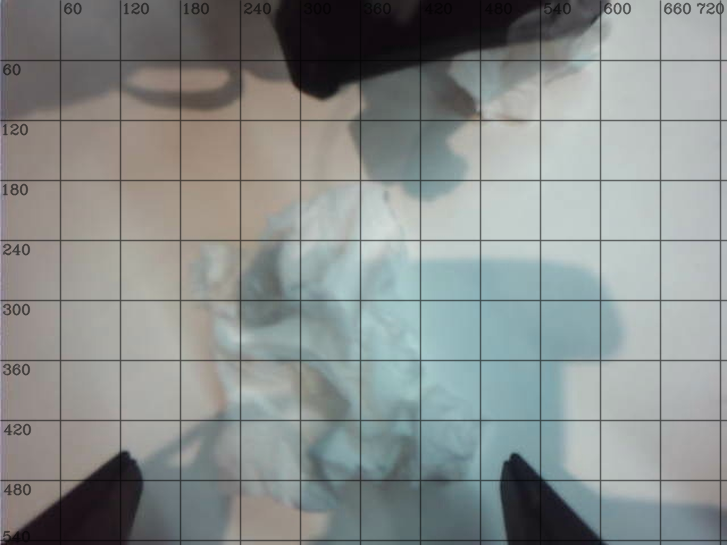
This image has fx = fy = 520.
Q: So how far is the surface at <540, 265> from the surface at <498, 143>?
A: 3.9 cm
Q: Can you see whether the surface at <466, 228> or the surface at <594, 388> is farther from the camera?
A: the surface at <466, 228>
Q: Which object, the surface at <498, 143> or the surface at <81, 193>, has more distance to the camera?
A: the surface at <81, 193>
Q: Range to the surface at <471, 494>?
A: 12.2 cm
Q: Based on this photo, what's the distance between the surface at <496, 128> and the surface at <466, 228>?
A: 3.3 cm
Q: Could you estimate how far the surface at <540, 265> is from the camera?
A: 13.6 cm
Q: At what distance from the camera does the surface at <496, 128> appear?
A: 15.3 cm
